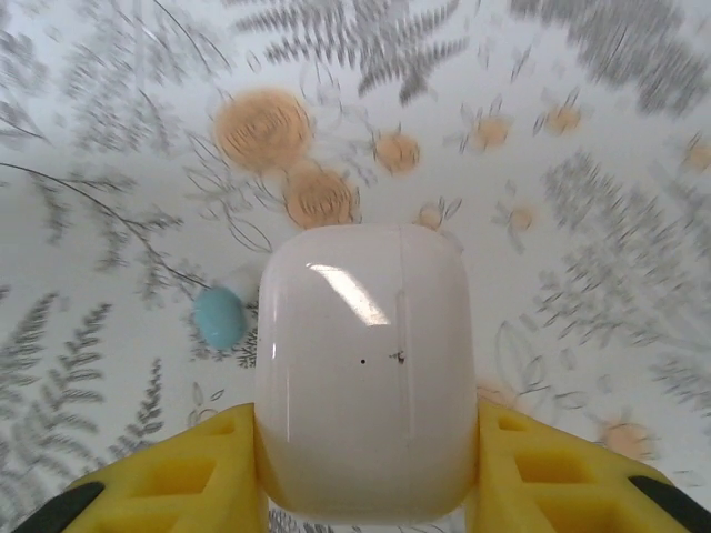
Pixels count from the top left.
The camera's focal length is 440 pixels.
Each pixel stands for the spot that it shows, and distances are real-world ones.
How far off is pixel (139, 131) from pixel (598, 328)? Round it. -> 20 centimetres
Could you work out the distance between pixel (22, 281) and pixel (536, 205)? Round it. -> 20 centimetres
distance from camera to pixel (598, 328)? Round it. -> 16 centimetres
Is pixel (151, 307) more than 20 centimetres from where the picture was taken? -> no
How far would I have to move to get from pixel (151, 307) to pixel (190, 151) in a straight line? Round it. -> 7 centimetres
